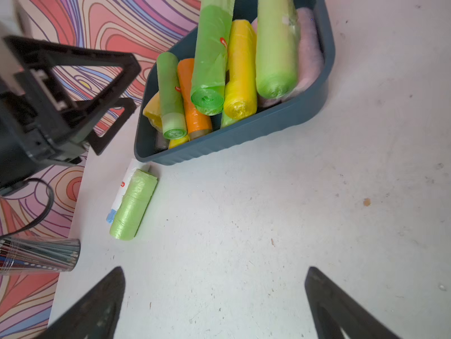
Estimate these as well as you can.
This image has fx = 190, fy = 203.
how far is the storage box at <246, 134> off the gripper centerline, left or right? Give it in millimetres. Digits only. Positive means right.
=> 44
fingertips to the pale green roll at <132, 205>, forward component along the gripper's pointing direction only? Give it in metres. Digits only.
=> 0.253
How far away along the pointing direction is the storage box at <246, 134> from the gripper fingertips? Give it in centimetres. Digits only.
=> 20.3
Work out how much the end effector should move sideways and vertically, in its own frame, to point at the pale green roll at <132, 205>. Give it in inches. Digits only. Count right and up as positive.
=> [-6.7, -5.8]
